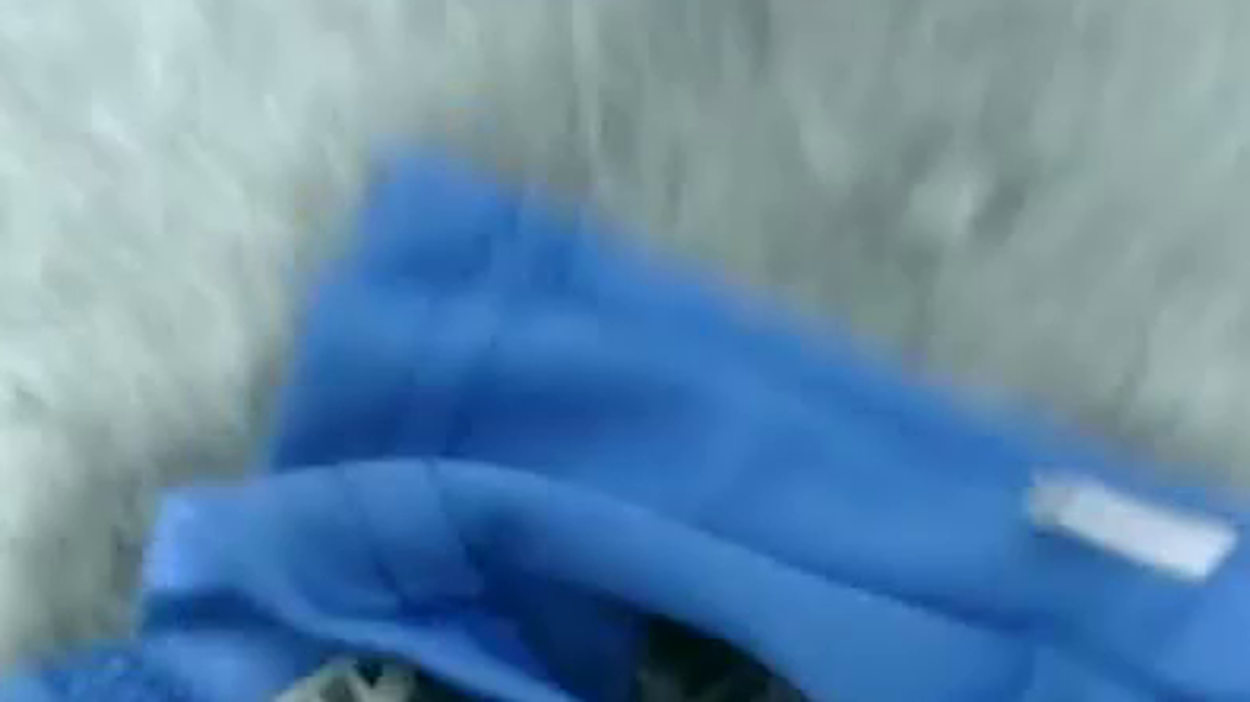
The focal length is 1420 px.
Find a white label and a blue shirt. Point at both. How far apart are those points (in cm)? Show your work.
White label: at (1125, 526), depth ≈ 14.2 cm
Blue shirt: at (865, 630), depth ≈ 13.6 cm
Difference in the image plane ≈ 2.8 cm
Depth difference = 14.2 - 13.6 = 0.6 cm
Total distance = √(difference in the image plane² + depth difference²) = √(2.8² + 0.6²) = 2.9 cm
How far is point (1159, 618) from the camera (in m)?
0.143
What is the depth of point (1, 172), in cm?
14.3
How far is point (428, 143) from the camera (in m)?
0.143
